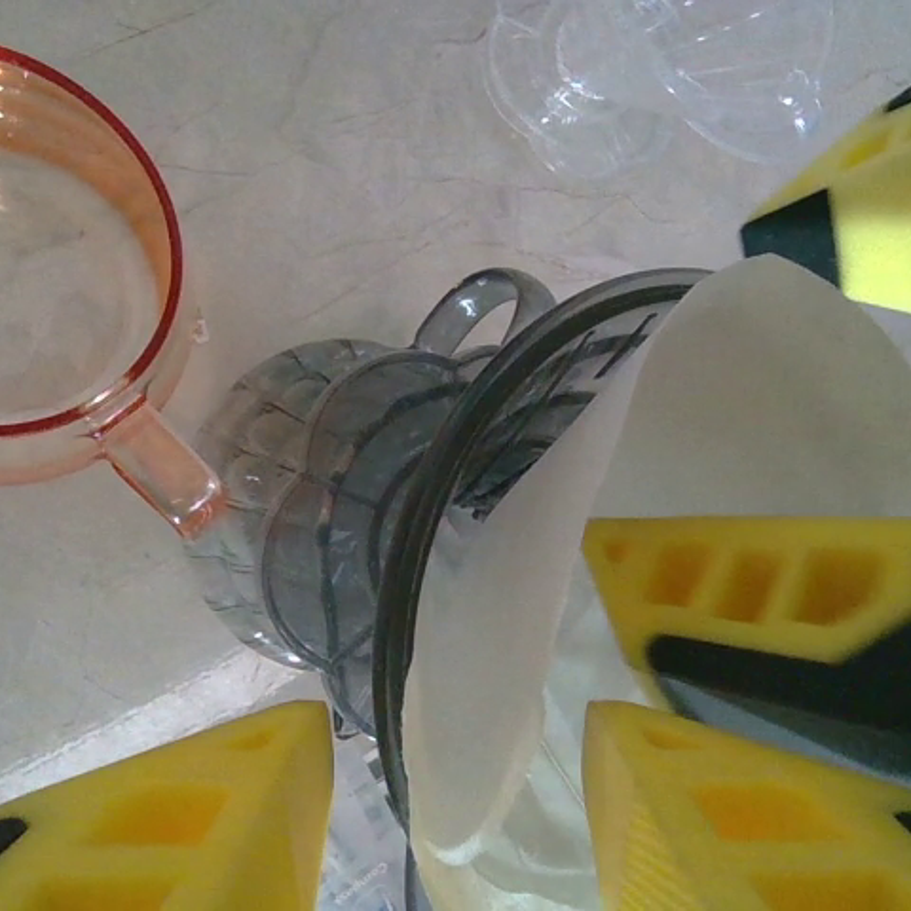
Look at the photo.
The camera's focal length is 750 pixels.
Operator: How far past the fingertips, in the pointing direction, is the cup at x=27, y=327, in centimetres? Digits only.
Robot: 14.5
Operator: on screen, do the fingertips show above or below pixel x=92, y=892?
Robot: above
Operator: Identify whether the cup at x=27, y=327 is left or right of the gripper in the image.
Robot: left
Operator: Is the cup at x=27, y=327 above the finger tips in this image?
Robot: yes
